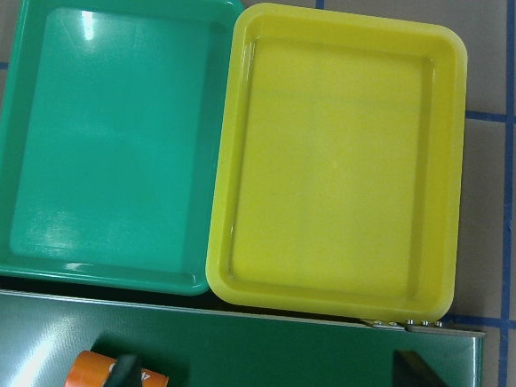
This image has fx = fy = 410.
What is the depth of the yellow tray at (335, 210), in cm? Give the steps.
Real span ≈ 25.9 cm
Edge pixels: (220, 150), (460, 177)
Apparent span = √((460 − 220)² + (177 − 150)²) = 242 px
Depth = focal length × real span / apparent span = 410 × 25.9 / 242 = 43.9 cm
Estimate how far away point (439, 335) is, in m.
0.387
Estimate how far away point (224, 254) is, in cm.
43.9
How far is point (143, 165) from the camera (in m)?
0.463
